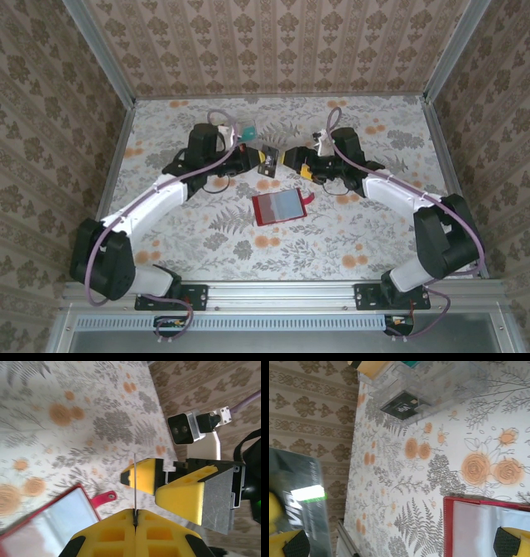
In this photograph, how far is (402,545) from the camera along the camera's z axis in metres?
0.361

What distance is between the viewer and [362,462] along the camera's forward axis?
570 mm

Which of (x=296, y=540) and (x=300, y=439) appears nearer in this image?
(x=296, y=540)

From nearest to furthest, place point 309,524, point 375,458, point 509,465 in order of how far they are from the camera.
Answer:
point 309,524, point 509,465, point 375,458

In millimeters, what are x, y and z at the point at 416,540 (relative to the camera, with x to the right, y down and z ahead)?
(29, 144, 328)

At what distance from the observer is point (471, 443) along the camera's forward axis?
0.249m

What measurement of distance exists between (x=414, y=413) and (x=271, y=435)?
1.626 ft

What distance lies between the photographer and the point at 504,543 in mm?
85

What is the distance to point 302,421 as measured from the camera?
63.4 cm

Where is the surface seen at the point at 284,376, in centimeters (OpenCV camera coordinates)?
(-35.8, -25.7, 59.3)

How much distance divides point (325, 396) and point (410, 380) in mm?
455

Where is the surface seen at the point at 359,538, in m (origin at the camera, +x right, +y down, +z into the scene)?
(-0.118, 0.233, 0.549)

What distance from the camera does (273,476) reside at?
0.116m

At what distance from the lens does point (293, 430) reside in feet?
2.049

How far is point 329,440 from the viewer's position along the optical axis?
68.9cm

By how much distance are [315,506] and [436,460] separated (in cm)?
22.6

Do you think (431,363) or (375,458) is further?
(375,458)

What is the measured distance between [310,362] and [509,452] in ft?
2.172

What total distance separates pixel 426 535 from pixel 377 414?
1.082ft

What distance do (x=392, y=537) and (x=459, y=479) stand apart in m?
0.219

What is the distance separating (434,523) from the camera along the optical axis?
0.960 ft

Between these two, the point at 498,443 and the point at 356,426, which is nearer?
the point at 498,443

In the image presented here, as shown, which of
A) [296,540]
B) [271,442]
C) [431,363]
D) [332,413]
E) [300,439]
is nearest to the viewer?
[296,540]
